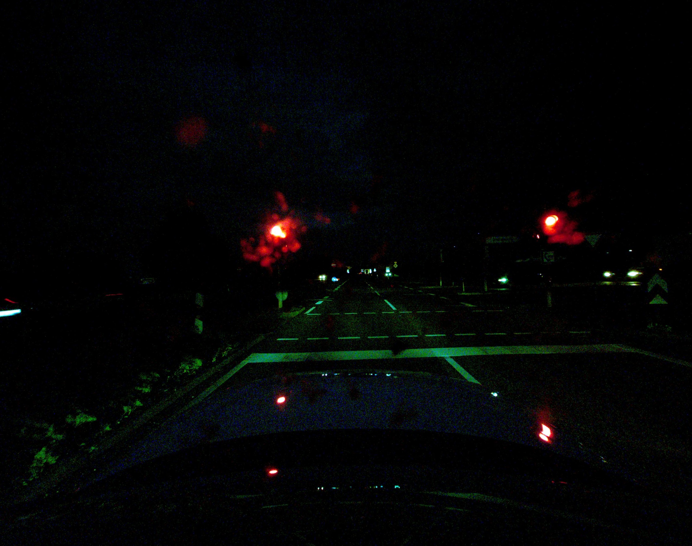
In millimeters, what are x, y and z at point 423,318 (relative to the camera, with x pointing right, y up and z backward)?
(2323, -1504, -8318)

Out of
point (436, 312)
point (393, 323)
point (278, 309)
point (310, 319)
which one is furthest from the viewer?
point (278, 309)

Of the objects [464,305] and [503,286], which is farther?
[503,286]

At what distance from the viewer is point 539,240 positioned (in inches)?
397

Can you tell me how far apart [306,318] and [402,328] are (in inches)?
134

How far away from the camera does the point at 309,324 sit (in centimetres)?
777

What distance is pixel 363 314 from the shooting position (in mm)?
9479

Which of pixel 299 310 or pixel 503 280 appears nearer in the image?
pixel 299 310

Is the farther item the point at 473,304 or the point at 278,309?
the point at 473,304

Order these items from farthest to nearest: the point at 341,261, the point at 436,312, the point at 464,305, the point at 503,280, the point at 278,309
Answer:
the point at 341,261 → the point at 503,280 → the point at 464,305 → the point at 278,309 → the point at 436,312

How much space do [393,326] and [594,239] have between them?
9.36 metres

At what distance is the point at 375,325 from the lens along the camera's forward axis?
7.58 meters

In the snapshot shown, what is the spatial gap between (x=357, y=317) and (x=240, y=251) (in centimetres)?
3079

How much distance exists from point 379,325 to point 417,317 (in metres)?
1.69

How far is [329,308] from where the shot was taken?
36.8 ft

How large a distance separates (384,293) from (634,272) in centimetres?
2299

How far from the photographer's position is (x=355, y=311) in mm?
10483

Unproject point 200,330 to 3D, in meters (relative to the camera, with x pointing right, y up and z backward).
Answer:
(-2.61, -1.02, -4.51)

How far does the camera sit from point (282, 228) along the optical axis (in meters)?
10.8

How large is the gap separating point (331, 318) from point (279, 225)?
481 cm

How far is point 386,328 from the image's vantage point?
23.0 feet

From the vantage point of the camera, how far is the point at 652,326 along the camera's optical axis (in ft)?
19.2

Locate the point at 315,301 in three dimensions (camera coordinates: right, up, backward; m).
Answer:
(-2.01, -1.65, -14.61)
